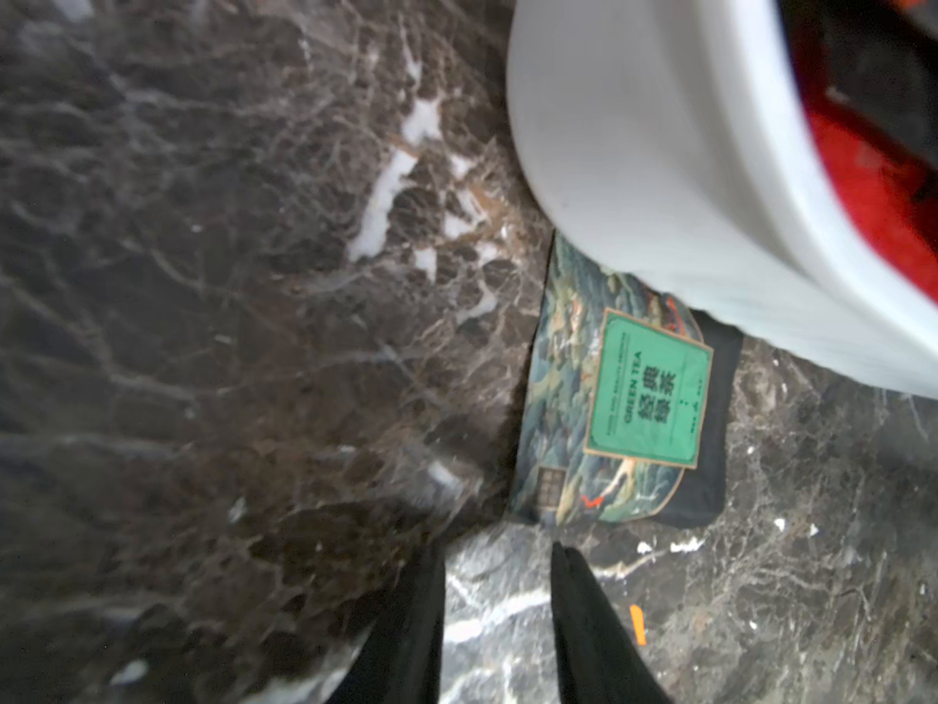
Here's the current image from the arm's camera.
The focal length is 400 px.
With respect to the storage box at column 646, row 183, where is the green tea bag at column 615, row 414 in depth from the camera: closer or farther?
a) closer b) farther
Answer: b)
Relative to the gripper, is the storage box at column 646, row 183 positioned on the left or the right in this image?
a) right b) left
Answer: a)
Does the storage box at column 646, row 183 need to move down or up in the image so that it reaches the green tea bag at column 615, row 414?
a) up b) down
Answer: b)
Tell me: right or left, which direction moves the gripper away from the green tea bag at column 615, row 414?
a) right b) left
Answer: b)
